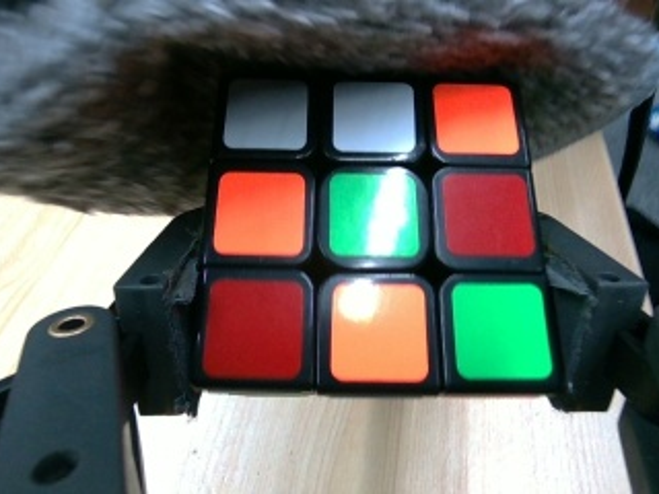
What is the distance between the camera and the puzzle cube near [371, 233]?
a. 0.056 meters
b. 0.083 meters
b. 0.083 meters
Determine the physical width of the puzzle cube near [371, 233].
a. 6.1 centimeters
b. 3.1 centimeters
a. 6.1 centimeters
